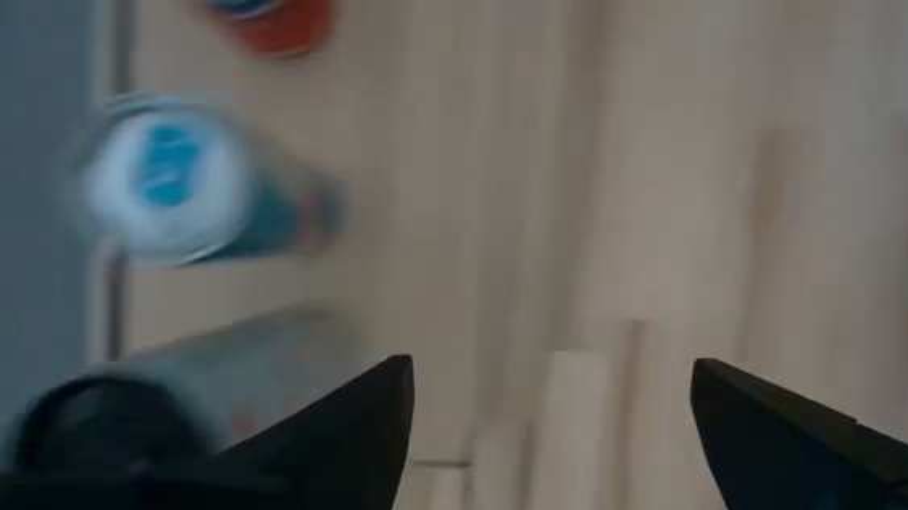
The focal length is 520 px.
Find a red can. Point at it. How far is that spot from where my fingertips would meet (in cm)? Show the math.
Where the fingertips would meet: pixel (568, 387), depth ≈ 11.0 cm
Red can: pixel (281, 26), depth ≈ 24.4 cm
Ahead = object depth - fingertip depth = 24.4 - 11.0 = 13.4 cm
Right of the fingertips ≈ -12.2 cm
Down from the fingertips ≈ -14.6 cm
Total distance = √(ahead² + right² + down²) = √(13.4² + (-12.2)² + (-14.6)²) = 23.3 cm
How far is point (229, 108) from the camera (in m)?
0.277
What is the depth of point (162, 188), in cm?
15.4
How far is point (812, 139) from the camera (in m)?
0.357
